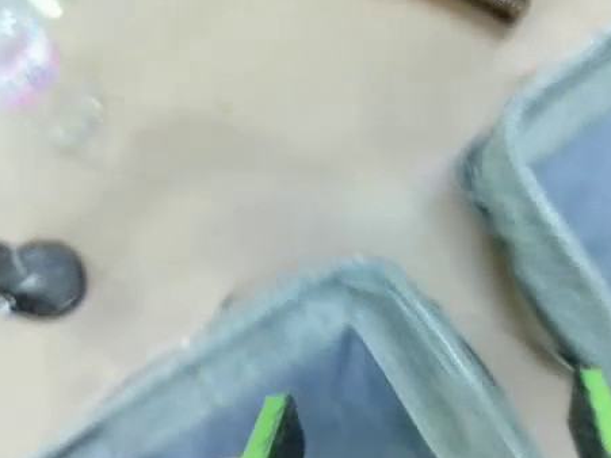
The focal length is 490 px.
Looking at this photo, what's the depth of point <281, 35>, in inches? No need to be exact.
13 in

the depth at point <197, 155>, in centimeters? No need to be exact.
32 cm

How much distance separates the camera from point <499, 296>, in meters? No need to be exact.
0.28 m

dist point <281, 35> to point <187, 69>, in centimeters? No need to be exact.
7 cm

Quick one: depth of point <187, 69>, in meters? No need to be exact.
0.33 m

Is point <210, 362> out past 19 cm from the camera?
yes

